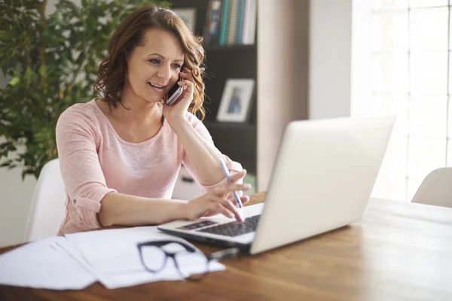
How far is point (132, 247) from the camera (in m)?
1.039
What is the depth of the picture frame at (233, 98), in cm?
323.6
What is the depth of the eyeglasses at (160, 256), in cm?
105.9
